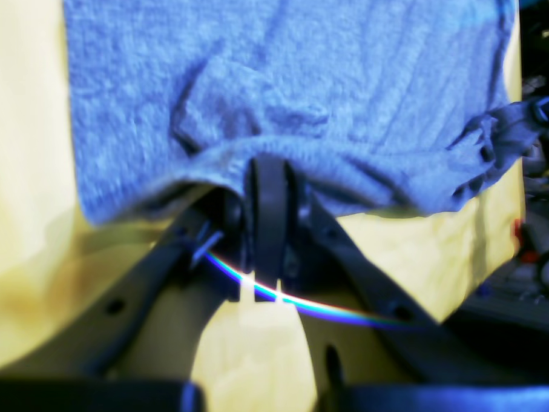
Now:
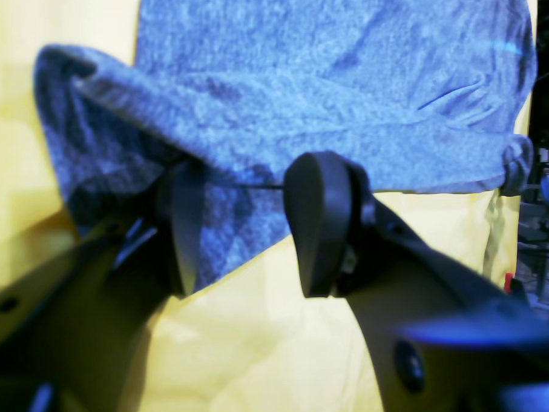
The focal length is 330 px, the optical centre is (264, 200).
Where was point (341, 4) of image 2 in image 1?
out of view
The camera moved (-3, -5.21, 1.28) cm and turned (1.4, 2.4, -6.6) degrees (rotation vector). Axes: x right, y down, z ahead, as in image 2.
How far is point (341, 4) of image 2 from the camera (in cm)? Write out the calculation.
In image 1: out of view, so can't triangulate
Depth ≈ 20.1 cm
